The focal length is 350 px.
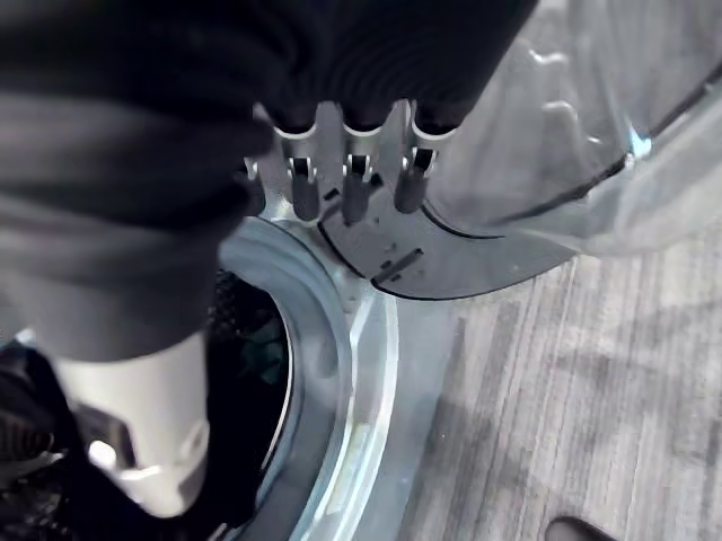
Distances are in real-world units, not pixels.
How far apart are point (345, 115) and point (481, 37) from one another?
6.2cm

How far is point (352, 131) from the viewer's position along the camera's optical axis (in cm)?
12.8

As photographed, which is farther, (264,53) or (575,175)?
(575,175)

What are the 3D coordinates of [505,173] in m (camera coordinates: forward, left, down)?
(0.210, -0.091, -0.070)

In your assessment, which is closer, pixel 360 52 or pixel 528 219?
pixel 360 52

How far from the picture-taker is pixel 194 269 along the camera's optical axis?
0.207ft

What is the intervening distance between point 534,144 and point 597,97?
3.6cm

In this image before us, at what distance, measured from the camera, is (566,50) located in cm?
17.7

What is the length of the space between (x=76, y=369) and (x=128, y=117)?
0.159ft

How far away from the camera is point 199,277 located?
0.065 m

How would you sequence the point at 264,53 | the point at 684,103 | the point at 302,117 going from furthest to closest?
the point at 684,103 → the point at 302,117 → the point at 264,53

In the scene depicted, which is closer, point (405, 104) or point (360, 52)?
point (360, 52)

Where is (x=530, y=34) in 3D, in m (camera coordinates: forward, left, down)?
(0.172, -0.086, -0.125)

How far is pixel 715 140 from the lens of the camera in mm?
172

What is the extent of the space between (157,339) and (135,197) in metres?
0.029

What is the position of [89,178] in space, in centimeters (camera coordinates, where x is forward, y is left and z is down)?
(4.5, 3.4, -1.4)

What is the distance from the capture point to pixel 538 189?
0.216 meters

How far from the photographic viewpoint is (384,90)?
73 millimetres

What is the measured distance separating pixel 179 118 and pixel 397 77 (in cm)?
4.3

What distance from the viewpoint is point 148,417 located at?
3.01 inches

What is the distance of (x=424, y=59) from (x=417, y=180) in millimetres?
83

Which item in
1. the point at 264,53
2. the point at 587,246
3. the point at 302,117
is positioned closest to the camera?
the point at 264,53

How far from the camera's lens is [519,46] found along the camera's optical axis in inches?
6.84
